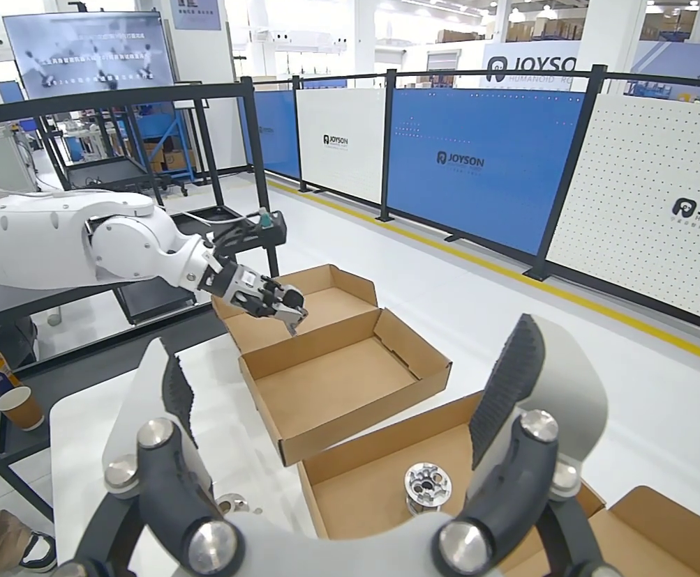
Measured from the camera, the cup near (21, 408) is 59.1 cm away.
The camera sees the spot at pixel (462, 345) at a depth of 132.6 cm.
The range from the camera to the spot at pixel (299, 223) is 259.9 cm.
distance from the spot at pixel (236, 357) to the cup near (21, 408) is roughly 38.5 cm
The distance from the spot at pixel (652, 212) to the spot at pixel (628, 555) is 146.8 cm.
